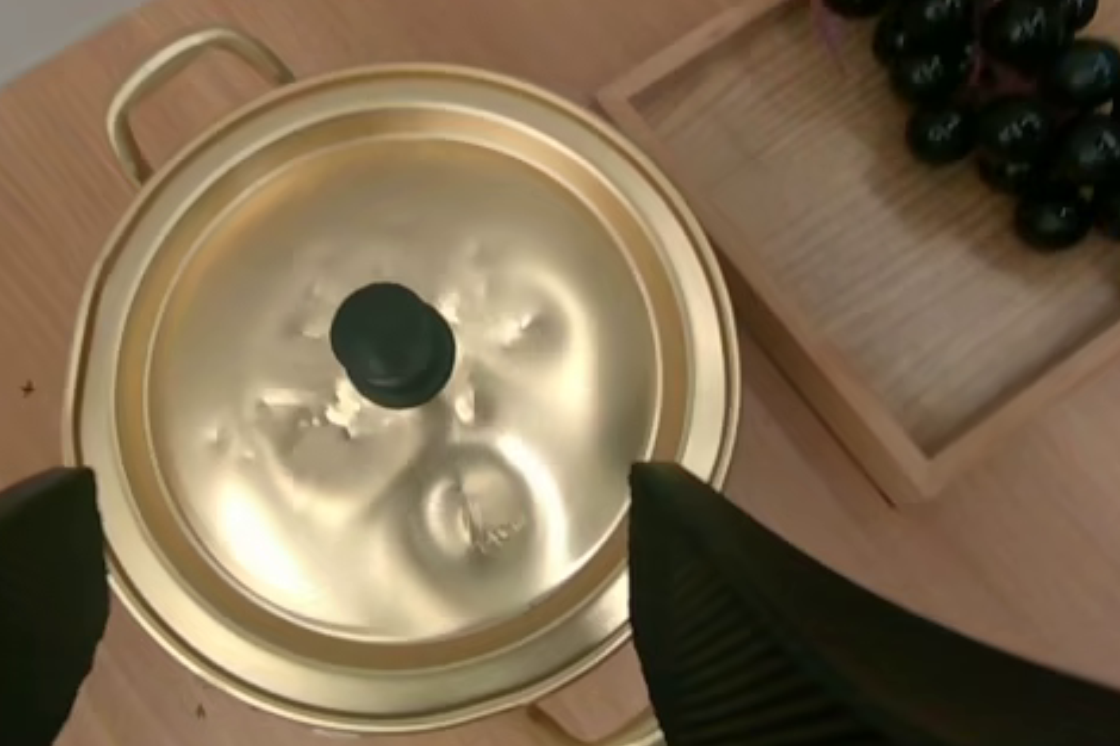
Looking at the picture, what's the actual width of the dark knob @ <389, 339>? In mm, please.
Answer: Looks like 25 mm.
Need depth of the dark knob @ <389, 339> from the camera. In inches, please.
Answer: I'd estimate 8.2 in.
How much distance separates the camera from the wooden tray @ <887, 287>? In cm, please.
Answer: About 29.7 cm.
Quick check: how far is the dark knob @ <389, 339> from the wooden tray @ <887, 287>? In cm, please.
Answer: Somewhere around 17.7 cm.
